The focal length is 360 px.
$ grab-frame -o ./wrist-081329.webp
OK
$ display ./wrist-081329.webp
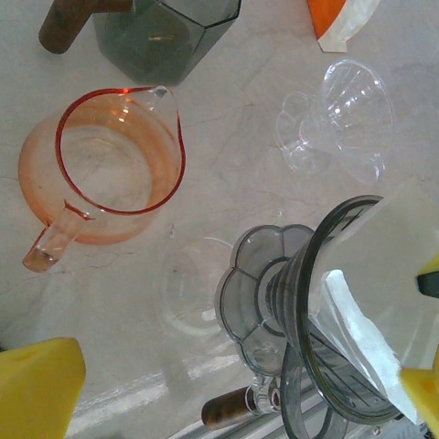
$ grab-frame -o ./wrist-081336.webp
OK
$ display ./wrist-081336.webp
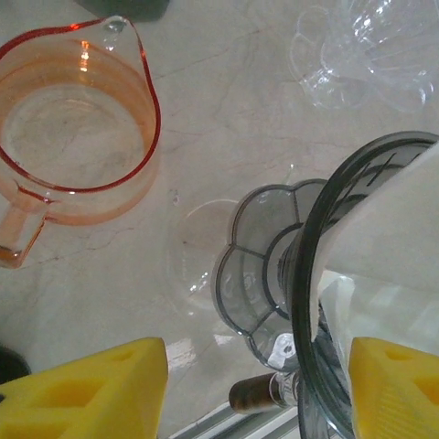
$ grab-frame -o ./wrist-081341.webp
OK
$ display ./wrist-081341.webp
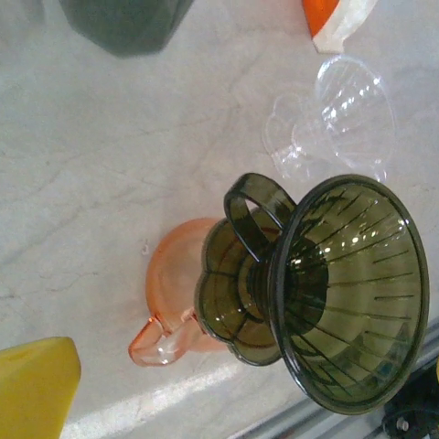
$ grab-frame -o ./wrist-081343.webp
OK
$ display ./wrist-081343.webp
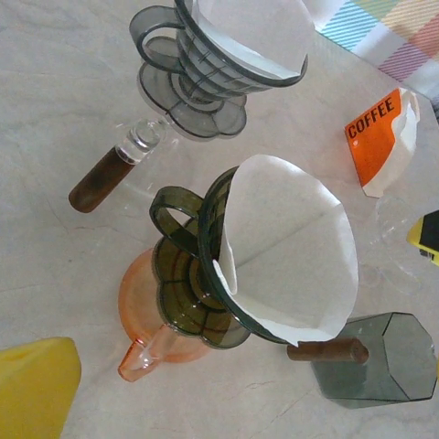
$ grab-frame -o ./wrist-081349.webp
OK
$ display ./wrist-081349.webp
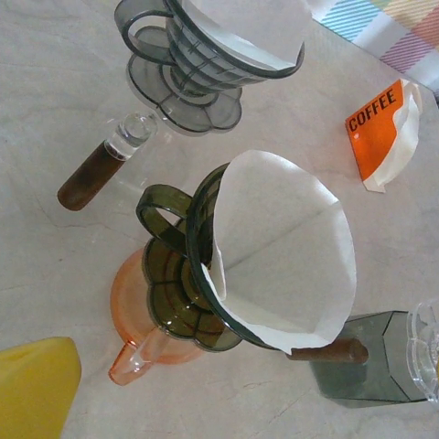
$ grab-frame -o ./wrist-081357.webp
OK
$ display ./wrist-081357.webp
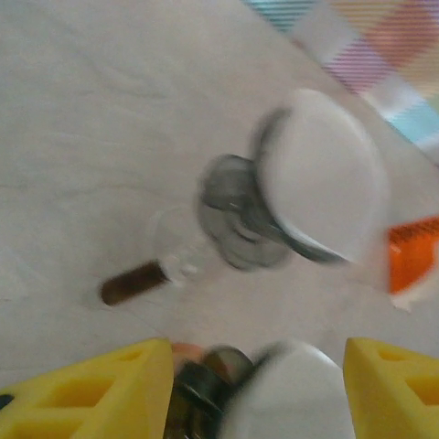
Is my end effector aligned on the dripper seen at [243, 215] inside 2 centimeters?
no
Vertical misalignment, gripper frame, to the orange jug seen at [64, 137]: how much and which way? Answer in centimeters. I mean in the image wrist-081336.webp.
1.9 centimeters up.
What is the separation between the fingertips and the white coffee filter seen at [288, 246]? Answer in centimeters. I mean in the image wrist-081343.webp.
The gap is 14.9 centimeters.
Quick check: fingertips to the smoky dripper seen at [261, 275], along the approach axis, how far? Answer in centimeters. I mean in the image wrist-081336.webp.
7.3 centimeters along the approach axis.
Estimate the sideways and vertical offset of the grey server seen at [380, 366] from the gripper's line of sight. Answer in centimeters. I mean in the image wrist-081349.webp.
I'd say 10.8 centimeters to the right and 17.8 centimeters down.
